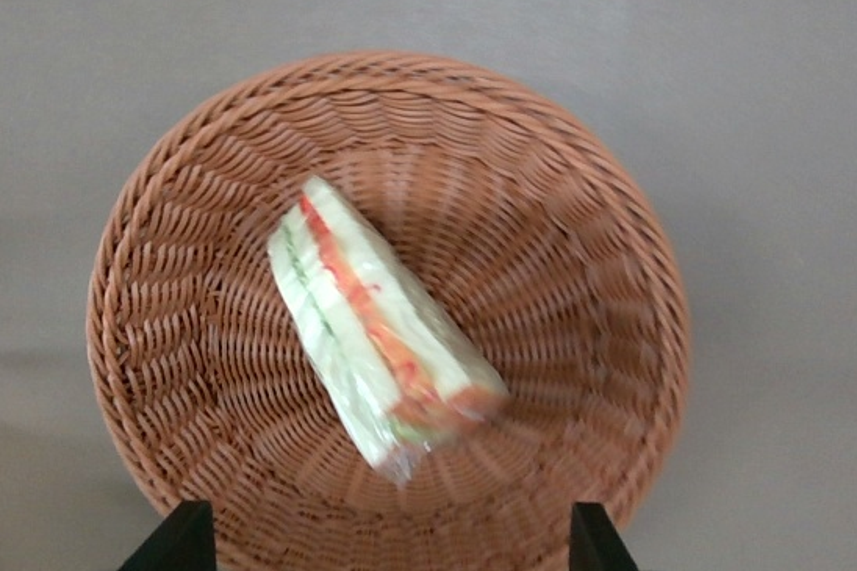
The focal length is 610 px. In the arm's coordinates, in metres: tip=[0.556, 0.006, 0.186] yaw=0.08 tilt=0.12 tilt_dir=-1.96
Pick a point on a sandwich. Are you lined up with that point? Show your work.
Sandwich: at (380, 332)
Going straight down, the gripper lands at: (416, 416)
Gap right in the image ≈ -0.016 m
Gap up in the image ≈ 0.024 m
Image right, in the arm's axes = (cos(yaw), sin(yaw)) = (cos(0.08), sin(0.08)) = (0.997, 0.080)
Image up, in the arm's axes = (-sin(yaw), cos(yaw)) = (-0.080, 0.997)
Move = gap right × image right + gap up × image up = -0.016 × (0.997, 0.080) + 0.024 × (-0.080, 0.997) = (-0.018, 0.023) m
Goal = tip + move = (0.556, 0.006) + (-0.018, 0.023) = (0.538, 0.029) m
Distance to move = √((-0.018)² + 0.023²) = 0.029 m
Lined up (within 0.02 m)? 0.029 ≥ 0.02, so no
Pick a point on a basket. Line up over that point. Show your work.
Basket: at (186, 230)
Going straight down, the gripper lands at: (416, 416)
Gap right in the image ≈ -0.122 m
Gap up in the image ≈ 0.056 m
Image right, in the arm's axes = (cos(yaw), sin(yaw)) = (cos(0.08), sin(0.08)) = (0.997, 0.080)
Image up, in the arm's axes = (-sin(yaw), cos(yaw)) = (-0.080, 0.997)
Move = gap right × image right + gap up × image up = -0.122 × (0.997, 0.080) + 0.056 × (-0.080, 0.997) = (-0.126, 0.046) m
Goal = tip + move = (0.556, 0.006) + (-0.126, 0.046) = (0.430, 0.052) m
Distance to move = √((-0.126)² + 0.046²) = 0.134 m
Already lined up (within 0.02 m)? 0.134 ≥ 0.02, so no
